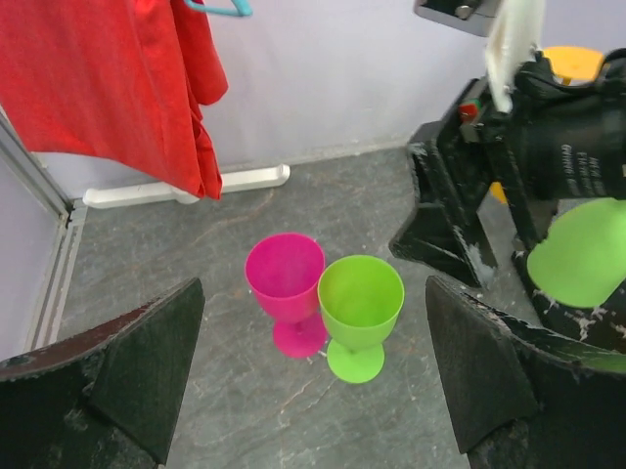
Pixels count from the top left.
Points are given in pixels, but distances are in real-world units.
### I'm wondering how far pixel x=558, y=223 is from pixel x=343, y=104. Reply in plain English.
Pixel x=343, y=104 and pixel x=558, y=223 are 41.6 centimetres apart.

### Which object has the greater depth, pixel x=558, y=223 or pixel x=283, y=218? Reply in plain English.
Measured from the camera, the farther of pixel x=558, y=223 and pixel x=283, y=218 is pixel x=283, y=218.

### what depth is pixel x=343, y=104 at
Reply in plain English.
The distance from the camera to pixel x=343, y=104 is 67.3 centimetres.

